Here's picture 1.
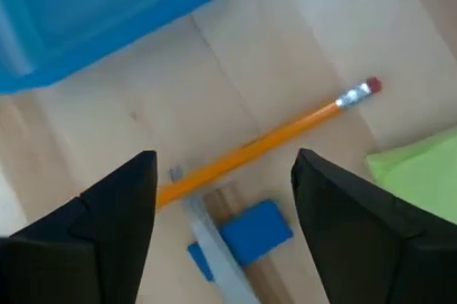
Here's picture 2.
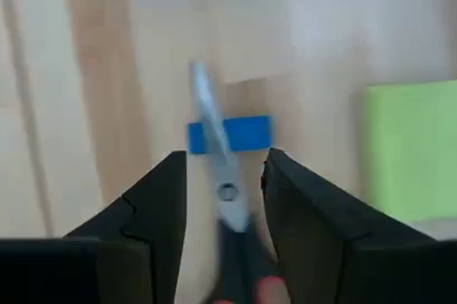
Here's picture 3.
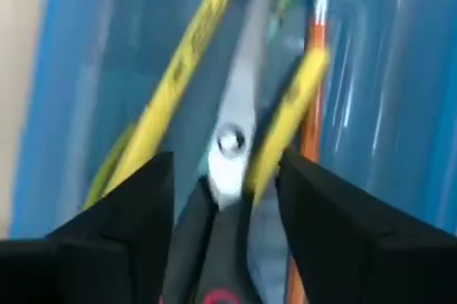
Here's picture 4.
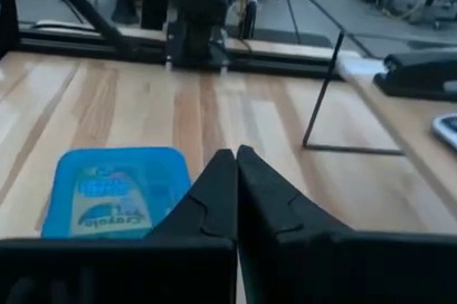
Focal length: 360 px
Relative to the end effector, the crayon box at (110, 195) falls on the left.
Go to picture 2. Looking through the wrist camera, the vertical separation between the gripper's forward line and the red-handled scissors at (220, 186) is 0.065 metres down.
